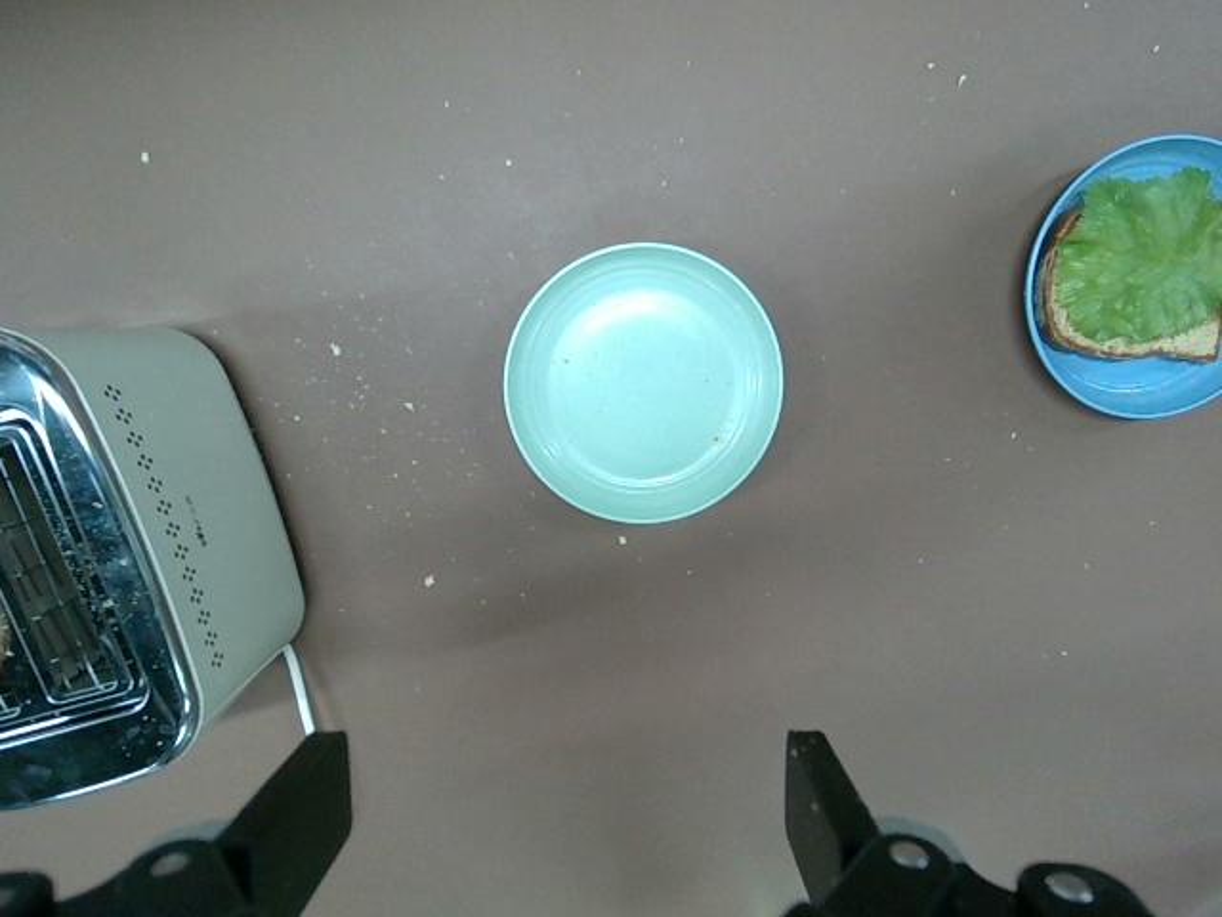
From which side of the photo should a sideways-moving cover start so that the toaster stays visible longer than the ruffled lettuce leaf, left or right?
right
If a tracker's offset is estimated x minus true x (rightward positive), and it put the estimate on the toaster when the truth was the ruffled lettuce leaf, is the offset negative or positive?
negative
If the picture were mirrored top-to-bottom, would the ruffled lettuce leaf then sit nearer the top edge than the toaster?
no
